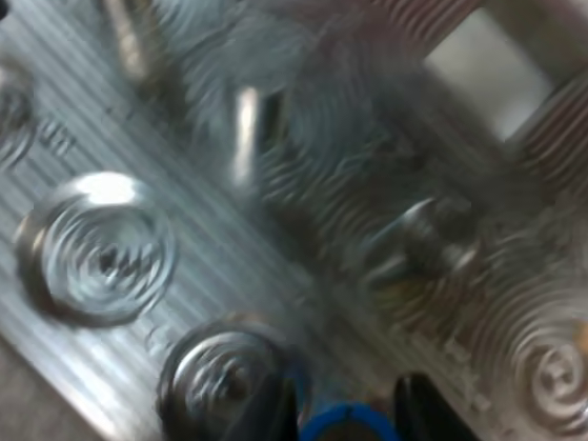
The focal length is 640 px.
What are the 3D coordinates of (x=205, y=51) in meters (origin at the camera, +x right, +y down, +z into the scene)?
(-0.025, -0.048, 0.184)

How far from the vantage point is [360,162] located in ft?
0.60

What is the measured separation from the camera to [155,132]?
0.18 meters

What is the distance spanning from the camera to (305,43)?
18.7 cm

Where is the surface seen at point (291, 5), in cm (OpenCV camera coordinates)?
(-0.1, -6.2, 18.9)

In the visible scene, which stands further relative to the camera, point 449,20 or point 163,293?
point 449,20

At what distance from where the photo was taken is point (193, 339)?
172 millimetres

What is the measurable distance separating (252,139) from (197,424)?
0.254 feet

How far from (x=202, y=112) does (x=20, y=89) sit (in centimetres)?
4.9

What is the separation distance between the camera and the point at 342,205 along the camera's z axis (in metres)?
0.18

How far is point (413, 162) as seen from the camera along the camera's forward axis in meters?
0.18

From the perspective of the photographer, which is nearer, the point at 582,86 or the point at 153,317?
the point at 153,317

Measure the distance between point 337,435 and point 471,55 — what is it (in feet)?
0.48

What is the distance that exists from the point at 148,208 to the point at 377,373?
3.02 inches

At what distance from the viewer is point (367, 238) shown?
179 millimetres

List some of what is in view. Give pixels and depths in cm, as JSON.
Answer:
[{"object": "ringed round pocket", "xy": [223, 380], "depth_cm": 17.4}, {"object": "metal fixture", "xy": [282, 184], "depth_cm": 18.0}]

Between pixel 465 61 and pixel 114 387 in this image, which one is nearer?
pixel 114 387

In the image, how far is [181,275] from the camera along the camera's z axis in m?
0.17
